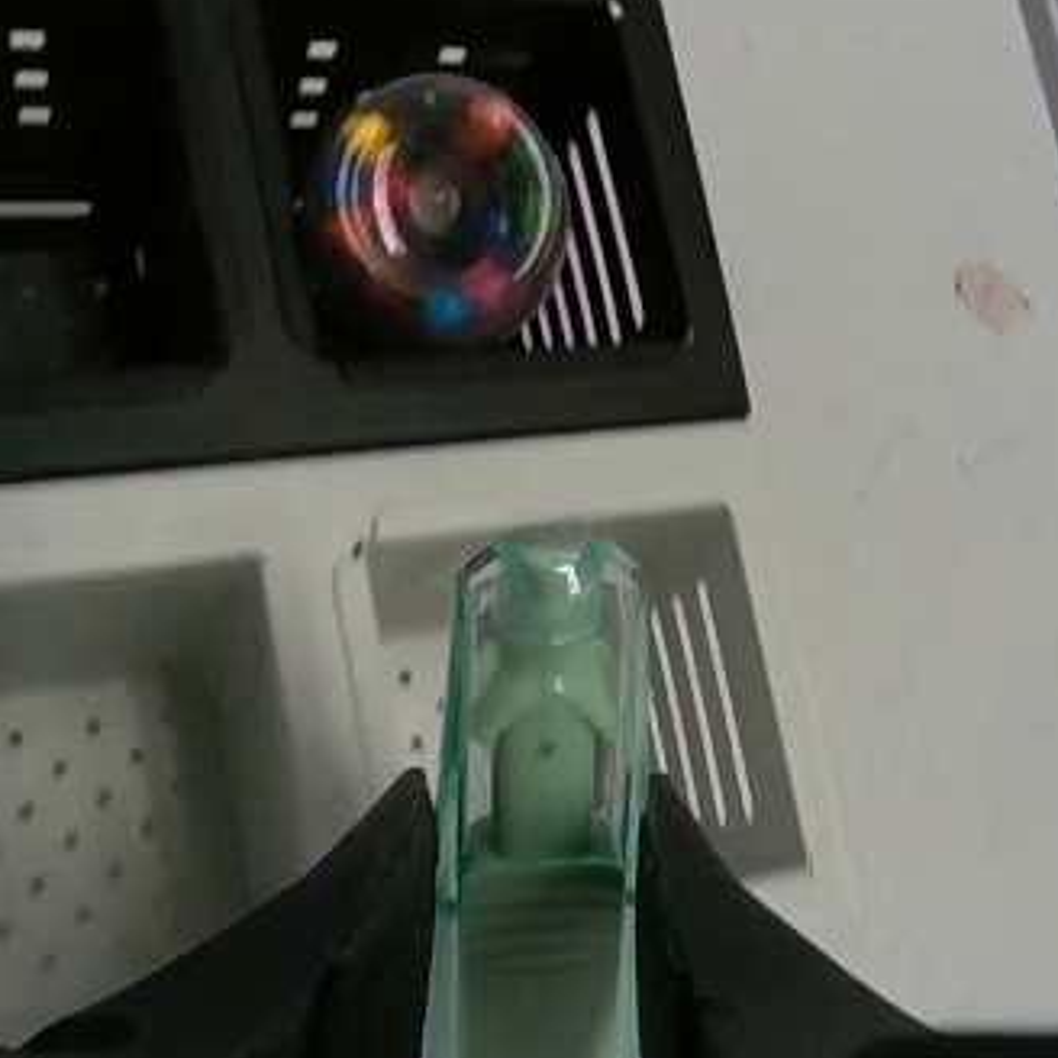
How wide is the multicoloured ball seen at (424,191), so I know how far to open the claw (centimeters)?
4.5

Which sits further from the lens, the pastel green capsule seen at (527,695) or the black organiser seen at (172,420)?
black organiser

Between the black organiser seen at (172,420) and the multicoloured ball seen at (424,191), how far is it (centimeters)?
5.9

